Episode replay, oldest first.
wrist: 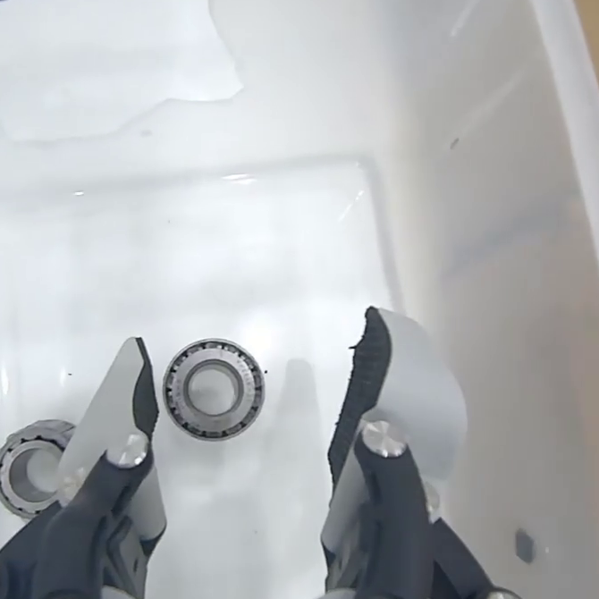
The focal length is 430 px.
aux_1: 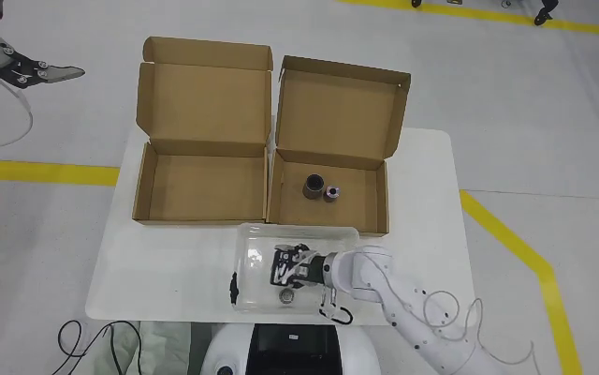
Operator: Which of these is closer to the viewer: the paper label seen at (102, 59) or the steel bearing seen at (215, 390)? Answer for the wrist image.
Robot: In the comparison between the paper label seen at (102, 59) and the steel bearing seen at (215, 390), the closer to the camera is the paper label.
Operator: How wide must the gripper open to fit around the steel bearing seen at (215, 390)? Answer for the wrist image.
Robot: The steel bearing seen at (215, 390) is roughly 1.5 in across.
